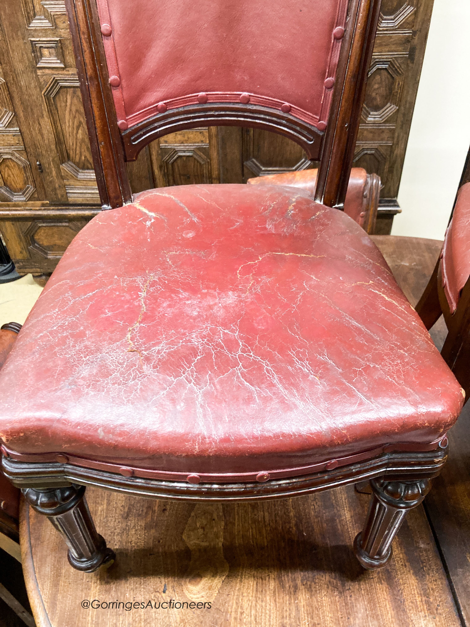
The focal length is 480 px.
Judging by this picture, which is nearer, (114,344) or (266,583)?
(114,344)

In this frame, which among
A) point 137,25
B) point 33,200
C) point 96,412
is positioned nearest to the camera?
point 96,412

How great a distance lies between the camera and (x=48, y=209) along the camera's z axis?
1630 millimetres

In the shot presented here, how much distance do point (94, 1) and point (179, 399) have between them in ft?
2.04

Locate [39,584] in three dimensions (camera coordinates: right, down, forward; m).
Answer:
(-0.32, 0.44, 0.79)

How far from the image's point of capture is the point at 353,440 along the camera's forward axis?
0.53 meters

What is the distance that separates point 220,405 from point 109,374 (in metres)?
0.13

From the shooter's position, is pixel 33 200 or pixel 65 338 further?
pixel 33 200

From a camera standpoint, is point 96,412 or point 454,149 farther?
point 454,149

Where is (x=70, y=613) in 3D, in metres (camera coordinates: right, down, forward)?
(-0.25, 0.46, 0.75)

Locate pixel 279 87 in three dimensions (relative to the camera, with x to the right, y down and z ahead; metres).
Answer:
(0.07, -0.38, 0.81)

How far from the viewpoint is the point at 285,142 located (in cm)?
149

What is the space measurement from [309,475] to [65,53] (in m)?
1.30

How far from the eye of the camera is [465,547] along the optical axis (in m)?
0.83

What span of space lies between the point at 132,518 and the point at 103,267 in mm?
468

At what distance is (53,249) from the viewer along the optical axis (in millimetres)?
1750

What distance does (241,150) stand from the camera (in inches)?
59.2

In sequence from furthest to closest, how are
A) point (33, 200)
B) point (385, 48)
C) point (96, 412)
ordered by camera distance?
point (33, 200), point (385, 48), point (96, 412)

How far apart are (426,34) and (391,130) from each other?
10.1 inches

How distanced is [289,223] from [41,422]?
485 millimetres

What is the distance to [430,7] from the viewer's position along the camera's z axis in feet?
4.07

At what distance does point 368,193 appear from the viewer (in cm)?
122

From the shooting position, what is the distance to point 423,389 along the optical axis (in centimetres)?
55
